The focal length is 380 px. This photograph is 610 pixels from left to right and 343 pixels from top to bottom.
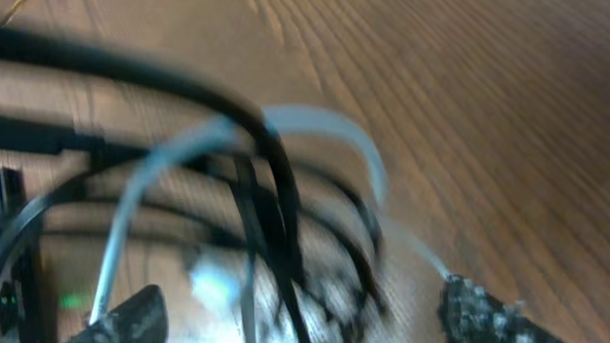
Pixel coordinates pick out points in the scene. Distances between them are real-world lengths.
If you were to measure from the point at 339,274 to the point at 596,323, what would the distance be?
0.152m

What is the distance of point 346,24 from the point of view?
0.356 meters

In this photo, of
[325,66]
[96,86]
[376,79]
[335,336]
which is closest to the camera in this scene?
[335,336]

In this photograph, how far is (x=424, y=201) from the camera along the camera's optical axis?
276 millimetres

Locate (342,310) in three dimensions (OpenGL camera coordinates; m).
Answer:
(0.026, -0.098, -0.269)

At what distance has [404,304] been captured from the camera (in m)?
0.260

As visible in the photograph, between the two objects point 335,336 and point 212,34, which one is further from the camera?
point 212,34

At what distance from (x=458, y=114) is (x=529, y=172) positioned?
0.063m

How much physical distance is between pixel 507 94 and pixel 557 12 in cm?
6.9

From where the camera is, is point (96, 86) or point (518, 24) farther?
point (96, 86)

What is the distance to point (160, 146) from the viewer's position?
0.411 meters

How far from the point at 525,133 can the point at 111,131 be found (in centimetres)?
42.8

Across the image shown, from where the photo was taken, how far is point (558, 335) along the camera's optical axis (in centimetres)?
22.1

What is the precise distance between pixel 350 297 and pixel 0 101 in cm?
65.6

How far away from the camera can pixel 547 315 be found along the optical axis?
22.6 cm

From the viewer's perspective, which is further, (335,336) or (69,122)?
(69,122)

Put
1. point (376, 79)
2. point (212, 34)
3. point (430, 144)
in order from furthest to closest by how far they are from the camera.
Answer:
point (212, 34)
point (376, 79)
point (430, 144)

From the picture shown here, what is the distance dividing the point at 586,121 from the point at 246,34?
0.310 metres

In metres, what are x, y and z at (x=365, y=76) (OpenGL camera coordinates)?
(0.051, 0.081, -0.329)

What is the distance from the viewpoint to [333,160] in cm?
31.8

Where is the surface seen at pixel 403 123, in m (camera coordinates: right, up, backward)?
(0.077, 0.037, -0.302)

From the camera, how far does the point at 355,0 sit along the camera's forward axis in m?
0.361

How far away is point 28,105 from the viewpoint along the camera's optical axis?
1.840 feet
